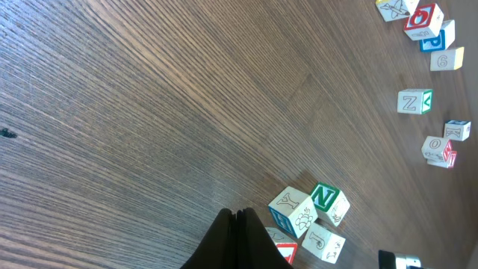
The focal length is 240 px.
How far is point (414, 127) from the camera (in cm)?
38.1
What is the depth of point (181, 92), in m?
0.171
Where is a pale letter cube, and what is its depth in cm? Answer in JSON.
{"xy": [331, 202], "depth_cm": 24.4}
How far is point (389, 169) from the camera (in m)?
0.359
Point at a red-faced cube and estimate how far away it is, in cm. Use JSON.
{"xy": [423, 22], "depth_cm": 29.9}
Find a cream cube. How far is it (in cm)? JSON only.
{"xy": [323, 242], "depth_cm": 25.6}
